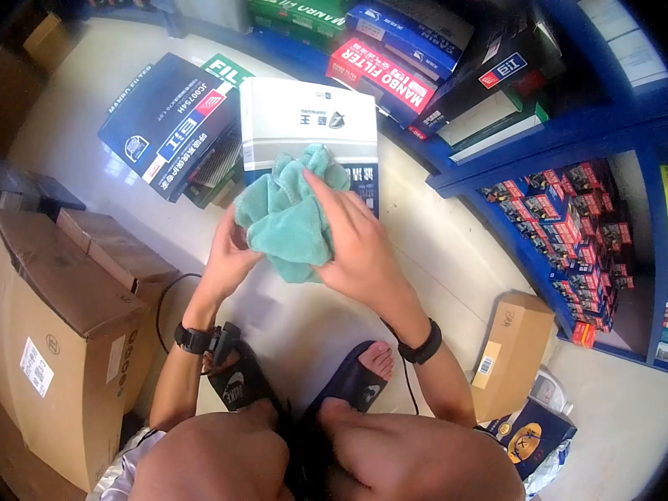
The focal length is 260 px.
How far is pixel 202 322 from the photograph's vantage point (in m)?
0.30

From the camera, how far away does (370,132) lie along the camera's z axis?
40.3cm

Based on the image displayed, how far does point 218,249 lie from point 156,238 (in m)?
0.29

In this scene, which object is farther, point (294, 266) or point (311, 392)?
point (311, 392)

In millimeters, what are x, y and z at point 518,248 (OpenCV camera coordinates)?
(515, -11, 581)

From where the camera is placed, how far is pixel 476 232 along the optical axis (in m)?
0.62

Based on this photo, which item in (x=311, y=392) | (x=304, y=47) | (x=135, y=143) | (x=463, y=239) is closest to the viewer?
(x=135, y=143)

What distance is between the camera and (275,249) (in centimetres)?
27.5

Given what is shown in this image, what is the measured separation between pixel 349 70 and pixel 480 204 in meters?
0.41

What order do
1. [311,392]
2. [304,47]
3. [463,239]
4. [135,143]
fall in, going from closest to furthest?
[135,143], [304,47], [311,392], [463,239]

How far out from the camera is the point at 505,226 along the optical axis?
0.55 meters

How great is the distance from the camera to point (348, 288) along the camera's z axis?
279 millimetres

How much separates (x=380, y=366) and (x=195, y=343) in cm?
39.4

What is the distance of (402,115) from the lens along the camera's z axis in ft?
1.34

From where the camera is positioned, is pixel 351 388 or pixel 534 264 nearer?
pixel 351 388

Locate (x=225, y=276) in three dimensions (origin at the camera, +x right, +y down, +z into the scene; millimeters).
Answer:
(-137, 33, 305)

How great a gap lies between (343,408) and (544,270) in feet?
2.17

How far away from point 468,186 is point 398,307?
15.11 inches

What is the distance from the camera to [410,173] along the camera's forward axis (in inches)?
23.01

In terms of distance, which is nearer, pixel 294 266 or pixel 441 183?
pixel 294 266

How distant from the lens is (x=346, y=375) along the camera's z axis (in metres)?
0.53

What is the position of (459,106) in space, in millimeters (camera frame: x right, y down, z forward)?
(202, -230, 327)

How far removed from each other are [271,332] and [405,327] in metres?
0.33
